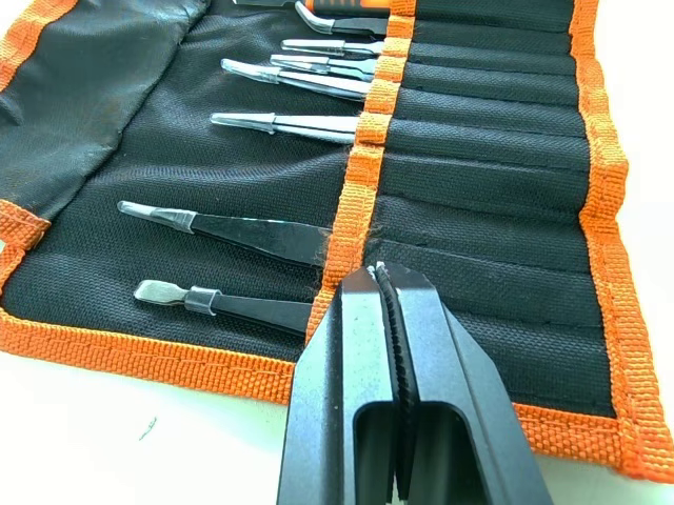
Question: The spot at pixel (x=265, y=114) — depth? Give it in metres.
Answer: Approx. 0.145 m

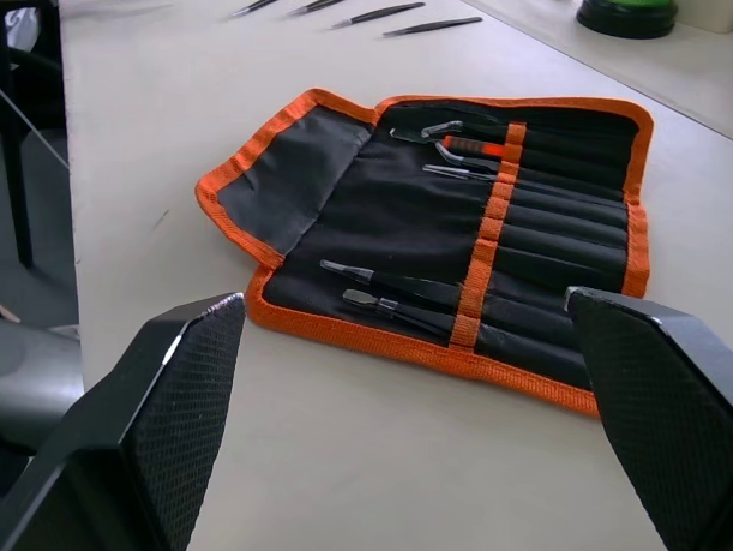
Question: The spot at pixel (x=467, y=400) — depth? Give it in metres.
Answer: Approx. 0.159 m

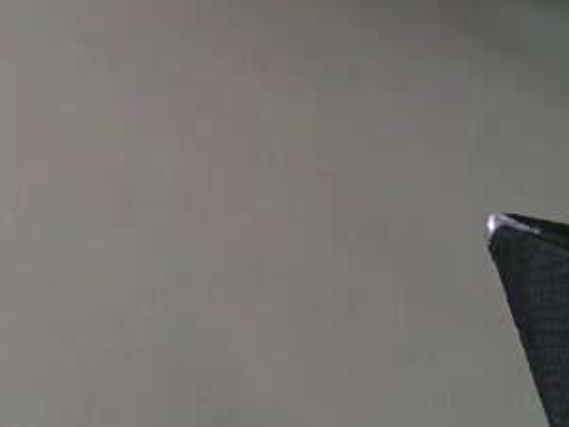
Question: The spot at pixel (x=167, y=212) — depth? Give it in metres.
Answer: Approx. 0.179 m

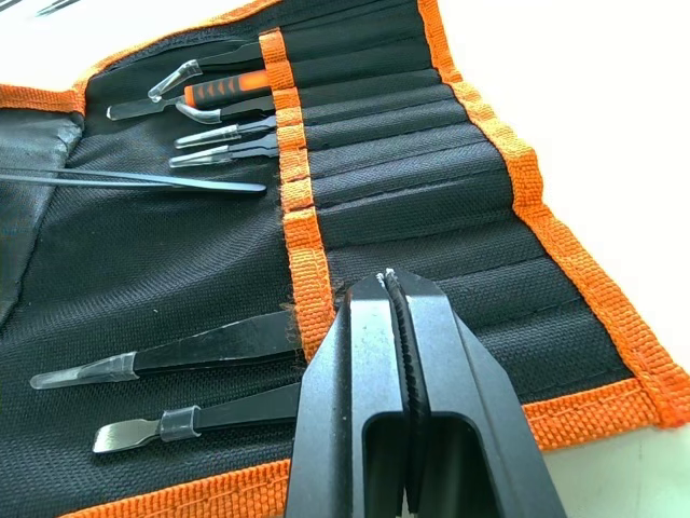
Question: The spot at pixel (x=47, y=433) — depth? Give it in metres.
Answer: Approx. 0.101 m

